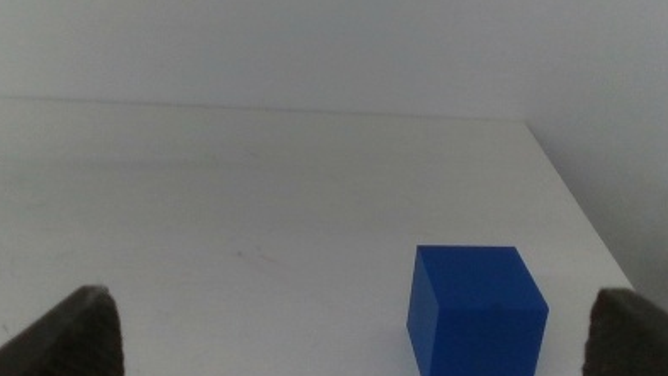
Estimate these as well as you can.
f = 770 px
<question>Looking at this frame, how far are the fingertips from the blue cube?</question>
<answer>0.231m</answer>
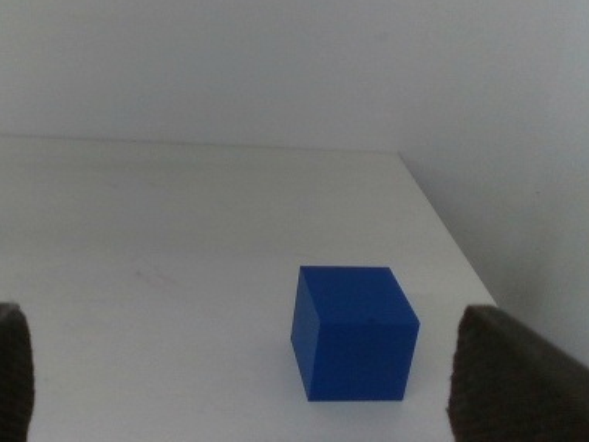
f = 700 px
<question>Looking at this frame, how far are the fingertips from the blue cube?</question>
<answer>0.230m</answer>
